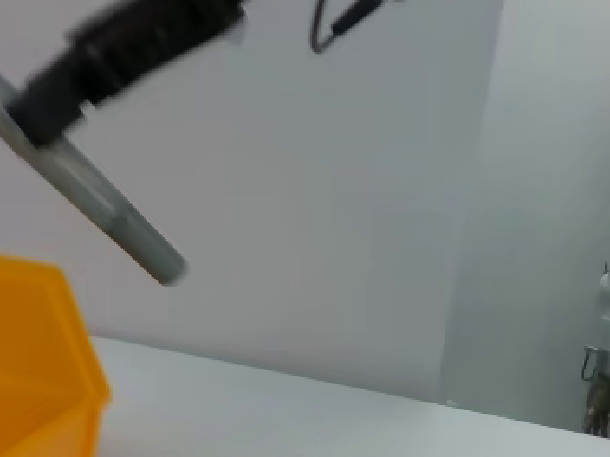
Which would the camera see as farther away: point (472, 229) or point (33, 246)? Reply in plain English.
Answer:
Looks like point (472, 229).
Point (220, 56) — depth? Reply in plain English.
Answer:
Approximately 826mm.
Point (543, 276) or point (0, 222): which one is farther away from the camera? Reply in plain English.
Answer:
It would be point (543, 276).
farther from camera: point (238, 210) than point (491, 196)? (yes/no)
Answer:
No.
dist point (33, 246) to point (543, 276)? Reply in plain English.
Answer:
roughly 1876mm
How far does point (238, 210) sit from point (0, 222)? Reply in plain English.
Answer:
205mm or so.
